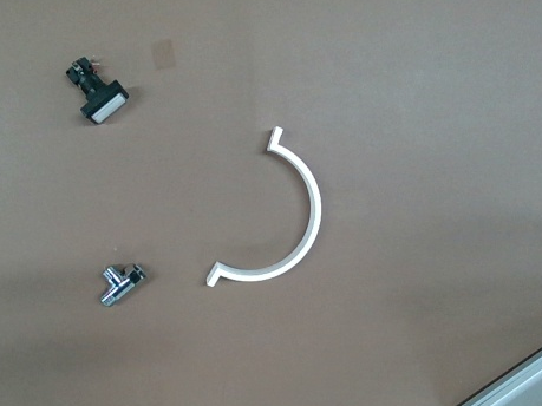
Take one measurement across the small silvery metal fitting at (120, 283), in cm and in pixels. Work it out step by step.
True span: about 3.8 cm
Edge pixels: (107, 268), (128, 293)
Span in the image = sqrt((128 - 107)^2 + (293 - 268)^2) = 33 px
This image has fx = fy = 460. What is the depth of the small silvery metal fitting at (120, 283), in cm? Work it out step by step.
Depth = focal length * true span / span in the image = 460 * 3.8 / 33 = 53.0 cm
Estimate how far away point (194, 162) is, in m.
0.522
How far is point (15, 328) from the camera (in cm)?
55.3
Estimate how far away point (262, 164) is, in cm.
52.4
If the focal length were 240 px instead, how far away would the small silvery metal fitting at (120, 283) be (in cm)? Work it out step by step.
Depth = focal length * true span / span in the image = 240 * 3.8 / 33 = 27.6 cm
